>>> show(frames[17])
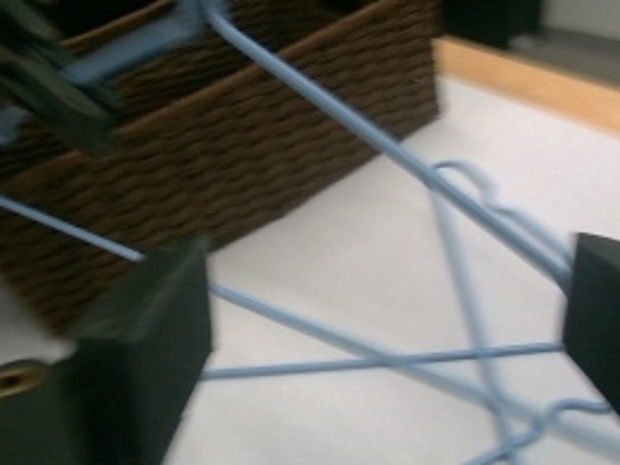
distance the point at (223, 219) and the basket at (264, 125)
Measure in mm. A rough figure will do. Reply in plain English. Close to 76 millimetres.
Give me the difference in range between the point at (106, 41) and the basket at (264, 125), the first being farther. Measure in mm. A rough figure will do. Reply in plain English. The point at (106, 41) is 150 millimetres farther back.
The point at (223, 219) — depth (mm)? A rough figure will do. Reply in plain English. The camera is 395 millimetres from the point at (223, 219).
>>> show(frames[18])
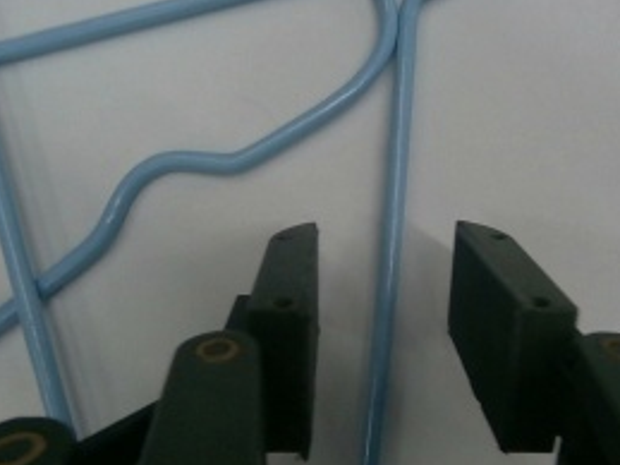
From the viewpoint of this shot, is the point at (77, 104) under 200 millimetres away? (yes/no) yes
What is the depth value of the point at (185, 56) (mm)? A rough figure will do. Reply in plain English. About 124 millimetres.
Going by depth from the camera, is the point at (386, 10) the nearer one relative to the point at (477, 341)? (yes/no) no
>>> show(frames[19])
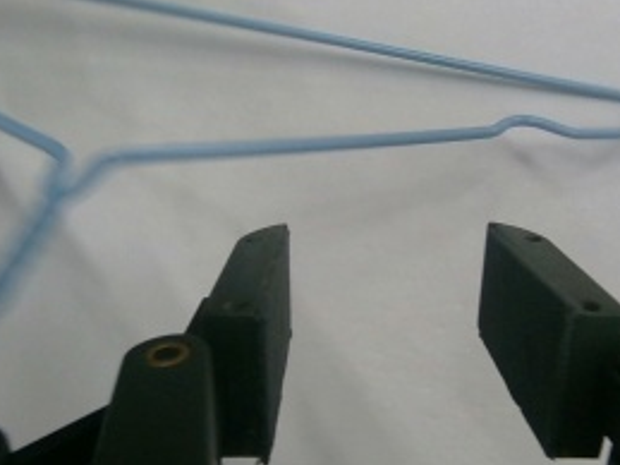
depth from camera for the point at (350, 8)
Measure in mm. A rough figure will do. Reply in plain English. The camera is 235 millimetres from the point at (350, 8).
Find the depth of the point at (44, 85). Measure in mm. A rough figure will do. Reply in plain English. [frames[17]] Roughly 229 millimetres from the viewpoint.
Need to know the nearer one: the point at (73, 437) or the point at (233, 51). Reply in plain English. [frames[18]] The point at (73, 437) is nearer the lens.
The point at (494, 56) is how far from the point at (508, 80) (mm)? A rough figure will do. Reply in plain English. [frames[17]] Close to 60 millimetres.
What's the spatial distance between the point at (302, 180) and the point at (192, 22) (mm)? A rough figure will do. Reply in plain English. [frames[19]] Around 90 millimetres.
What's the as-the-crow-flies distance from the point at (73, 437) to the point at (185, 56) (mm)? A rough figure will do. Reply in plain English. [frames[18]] It comes to 92 millimetres.
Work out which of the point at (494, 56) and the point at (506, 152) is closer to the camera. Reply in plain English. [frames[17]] Should be the point at (506, 152).
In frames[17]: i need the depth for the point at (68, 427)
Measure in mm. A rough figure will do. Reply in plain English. I'd say 57 millimetres.
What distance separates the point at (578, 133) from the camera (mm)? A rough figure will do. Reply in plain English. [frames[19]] I'd say 212 millimetres.
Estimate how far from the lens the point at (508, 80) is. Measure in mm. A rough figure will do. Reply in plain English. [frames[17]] About 537 millimetres.
